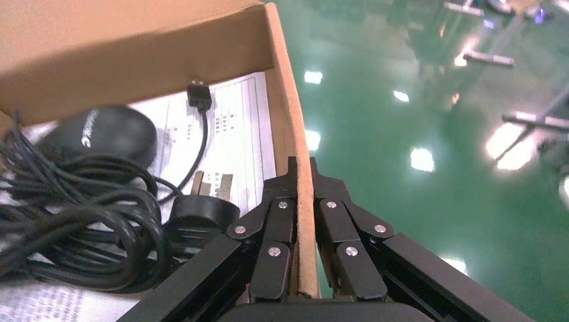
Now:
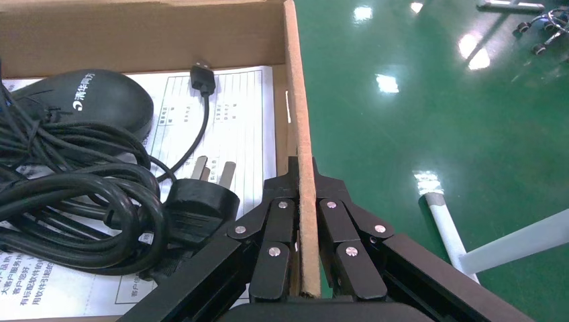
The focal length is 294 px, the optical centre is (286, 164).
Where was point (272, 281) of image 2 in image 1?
on the gripper
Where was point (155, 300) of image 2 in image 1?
on the gripper
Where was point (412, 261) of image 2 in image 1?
on the gripper
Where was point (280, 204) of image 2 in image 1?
on the gripper
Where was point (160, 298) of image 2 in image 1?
on the gripper
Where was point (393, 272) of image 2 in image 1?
on the gripper
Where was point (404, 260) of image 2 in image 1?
on the gripper
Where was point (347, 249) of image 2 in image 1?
on the gripper
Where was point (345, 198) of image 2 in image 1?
on the gripper
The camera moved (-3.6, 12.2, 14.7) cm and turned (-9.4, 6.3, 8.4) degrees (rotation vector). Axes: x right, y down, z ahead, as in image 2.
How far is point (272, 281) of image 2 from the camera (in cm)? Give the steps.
Same point in image 1: it moves with the camera, so can't triangulate
Depth by eye ≈ 7.6 cm
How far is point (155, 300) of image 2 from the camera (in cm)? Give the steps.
Same point in image 1: it moves with the camera, so can't triangulate
Depth by eye ≈ 7.1 cm
